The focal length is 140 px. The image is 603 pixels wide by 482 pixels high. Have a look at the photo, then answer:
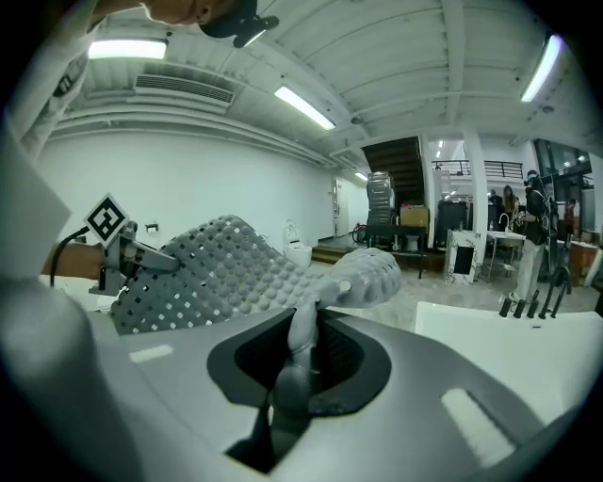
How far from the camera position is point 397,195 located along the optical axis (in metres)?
3.604

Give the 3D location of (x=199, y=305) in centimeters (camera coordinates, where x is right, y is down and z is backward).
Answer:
(-19.4, 12.6, -21.3)

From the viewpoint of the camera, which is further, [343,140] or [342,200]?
[342,200]

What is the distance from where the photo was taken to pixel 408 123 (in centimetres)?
180.9

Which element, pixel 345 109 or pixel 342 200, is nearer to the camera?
pixel 345 109

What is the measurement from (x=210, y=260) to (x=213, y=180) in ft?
7.329

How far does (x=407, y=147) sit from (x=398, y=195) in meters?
1.503

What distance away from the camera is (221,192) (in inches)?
79.14

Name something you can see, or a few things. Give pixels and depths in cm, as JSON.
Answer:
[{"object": "mat", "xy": [226, 267], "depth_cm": 26.9}]

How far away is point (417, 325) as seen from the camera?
42.8 cm

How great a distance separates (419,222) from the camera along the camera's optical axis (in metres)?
2.080

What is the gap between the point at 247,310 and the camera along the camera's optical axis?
0.804ft

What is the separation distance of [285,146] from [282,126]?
39.2 centimetres

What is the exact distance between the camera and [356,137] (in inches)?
104.37

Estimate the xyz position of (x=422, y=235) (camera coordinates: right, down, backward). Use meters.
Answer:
(1.798, -0.031, -1.753)

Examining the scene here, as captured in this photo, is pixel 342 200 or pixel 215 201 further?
pixel 342 200

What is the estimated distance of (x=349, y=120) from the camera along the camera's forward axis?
2.046 m

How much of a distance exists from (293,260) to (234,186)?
1.766 metres
